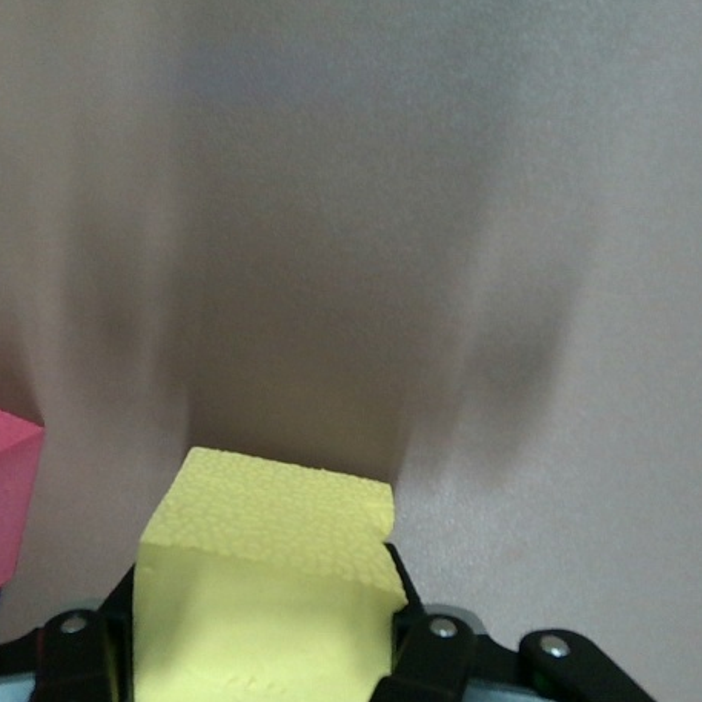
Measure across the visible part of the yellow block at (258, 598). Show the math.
True size ~ 5.3 cm
Edges: (135, 585), (390, 613)
Apparent size = sqrt((390 - 135)**2 + (613 - 585)**2) = 257 px
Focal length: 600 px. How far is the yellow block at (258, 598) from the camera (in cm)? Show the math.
Distance = focal length * true size / apparent size = 600 * 5.3 / 257 = 12.4 cm
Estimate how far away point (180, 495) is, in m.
0.145
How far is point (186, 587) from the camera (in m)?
0.123
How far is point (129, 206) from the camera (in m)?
0.174
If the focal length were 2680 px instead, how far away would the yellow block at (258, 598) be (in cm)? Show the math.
Distance = focal length * true size / apparent size = 2680 * 5.3 / 257 = 55.3 cm
